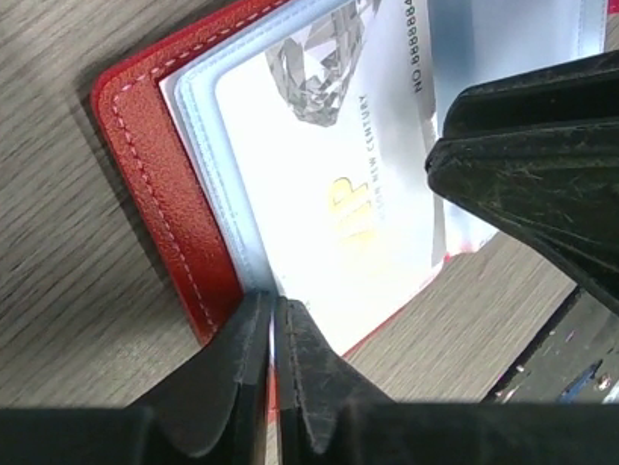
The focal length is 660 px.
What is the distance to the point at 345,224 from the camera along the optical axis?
15.2 cm

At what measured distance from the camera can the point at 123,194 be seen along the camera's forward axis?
0.120 m

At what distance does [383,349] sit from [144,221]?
0.102 m

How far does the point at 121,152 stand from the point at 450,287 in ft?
0.439

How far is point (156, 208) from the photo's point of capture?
0.396ft

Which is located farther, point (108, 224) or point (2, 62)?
point (108, 224)

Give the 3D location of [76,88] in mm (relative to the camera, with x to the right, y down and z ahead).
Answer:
(-39, -24, 107)

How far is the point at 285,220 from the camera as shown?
0.139 meters

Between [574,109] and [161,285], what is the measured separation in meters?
0.093

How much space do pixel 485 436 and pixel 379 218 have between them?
127 mm

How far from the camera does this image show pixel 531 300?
26.3cm

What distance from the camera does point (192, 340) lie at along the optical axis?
0.480ft

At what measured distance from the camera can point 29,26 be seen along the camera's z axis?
98 millimetres

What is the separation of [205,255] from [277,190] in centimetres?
2.0

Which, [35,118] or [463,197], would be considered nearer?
[35,118]

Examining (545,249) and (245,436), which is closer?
(245,436)

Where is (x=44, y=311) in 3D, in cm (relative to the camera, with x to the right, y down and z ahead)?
(-4.9, 1.5, 11.9)

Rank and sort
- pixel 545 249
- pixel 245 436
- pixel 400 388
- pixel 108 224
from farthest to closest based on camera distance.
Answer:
pixel 400 388 → pixel 545 249 → pixel 108 224 → pixel 245 436

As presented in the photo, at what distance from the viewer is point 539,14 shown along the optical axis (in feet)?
0.555

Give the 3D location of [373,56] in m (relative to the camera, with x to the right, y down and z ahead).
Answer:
(0.013, -0.037, 0.137)

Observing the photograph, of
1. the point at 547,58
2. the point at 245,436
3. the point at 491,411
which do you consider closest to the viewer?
the point at 491,411

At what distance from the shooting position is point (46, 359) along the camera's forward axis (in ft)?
0.402

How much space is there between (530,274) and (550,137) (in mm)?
136
